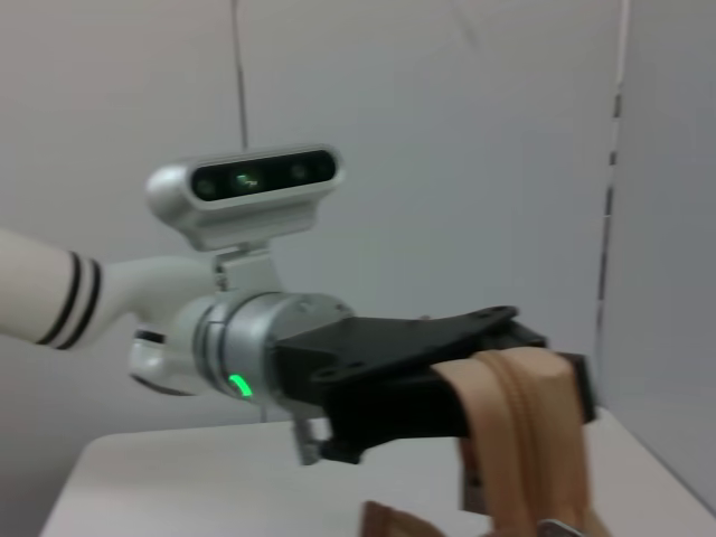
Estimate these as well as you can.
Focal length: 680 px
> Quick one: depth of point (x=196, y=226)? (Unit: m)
around 0.320 m
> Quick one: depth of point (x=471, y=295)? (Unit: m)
around 0.794 m
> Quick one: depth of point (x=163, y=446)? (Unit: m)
around 0.735 m
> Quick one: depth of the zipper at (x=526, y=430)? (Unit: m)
around 0.212 m
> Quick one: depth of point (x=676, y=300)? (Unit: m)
around 0.671 m
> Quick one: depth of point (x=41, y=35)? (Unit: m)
around 0.653 m
